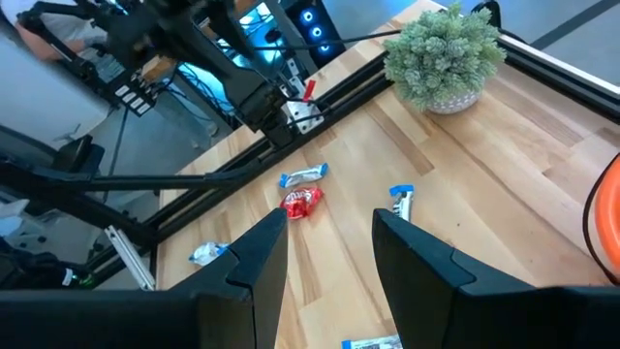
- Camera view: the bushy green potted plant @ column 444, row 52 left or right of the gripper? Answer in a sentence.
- Relative to the end effector, the bushy green potted plant @ column 444, row 52 falls on the right.
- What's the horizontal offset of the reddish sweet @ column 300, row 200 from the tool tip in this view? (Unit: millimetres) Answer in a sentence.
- To line the gripper up with the reddish sweet @ column 300, row 200, it needs to move 24mm left.
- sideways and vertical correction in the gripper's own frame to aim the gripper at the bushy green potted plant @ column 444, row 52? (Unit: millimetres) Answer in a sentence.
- The in-plane displacement from the gripper axis to the bushy green potted plant @ column 444, row 52 amounts to 159mm right and 58mm up.
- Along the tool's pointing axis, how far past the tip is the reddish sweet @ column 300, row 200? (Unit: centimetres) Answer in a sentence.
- Ignoring sideways offset, the reddish sweet @ column 300, row 200 is ahead of the fingertips along the tool axis by 36.6cm.
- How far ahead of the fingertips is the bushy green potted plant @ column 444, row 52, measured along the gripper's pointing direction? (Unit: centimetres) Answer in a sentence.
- The approach depth from the fingertips to the bushy green potted plant @ column 444, row 52 is about 32.7cm.
